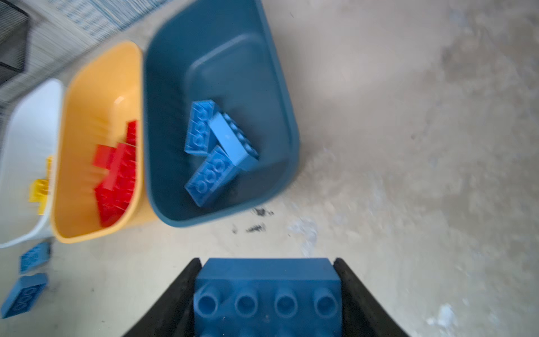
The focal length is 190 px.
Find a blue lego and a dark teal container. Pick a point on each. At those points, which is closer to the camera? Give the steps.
Blue lego: pixel (257, 297), depth ≈ 6.8 cm
Dark teal container: pixel (212, 57), depth ≈ 28.8 cm
Depths: 6.8 < 28.8
Answer: blue lego
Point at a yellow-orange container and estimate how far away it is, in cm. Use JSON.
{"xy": [104, 94], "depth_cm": 32.6}
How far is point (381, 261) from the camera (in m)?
0.17
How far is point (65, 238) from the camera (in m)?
0.23
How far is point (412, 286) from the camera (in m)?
0.16
